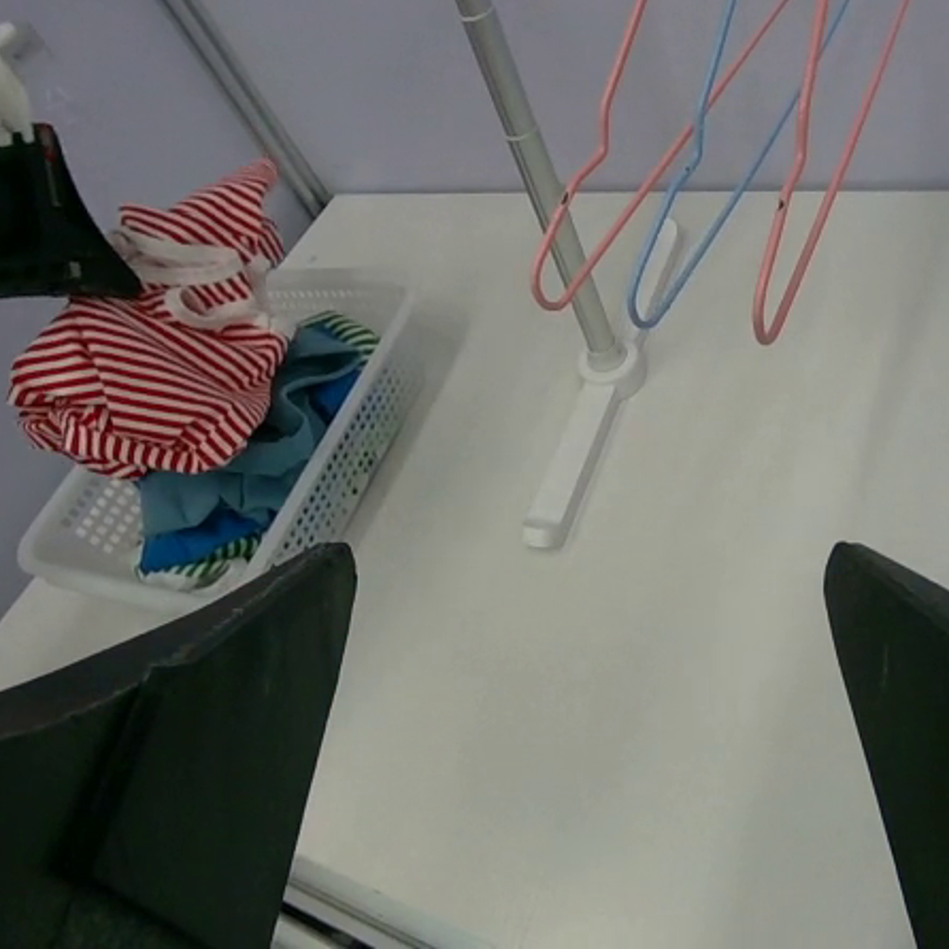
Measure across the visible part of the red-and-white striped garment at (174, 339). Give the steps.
Actual span ≈ 22.7 cm
Edge pixels: (86, 464), (264, 212)
Apparent span = √((264 − 86)² + (464 − 212)²) = 309 px
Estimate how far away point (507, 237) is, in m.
0.930
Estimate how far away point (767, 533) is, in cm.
60.9
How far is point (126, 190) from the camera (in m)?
0.893
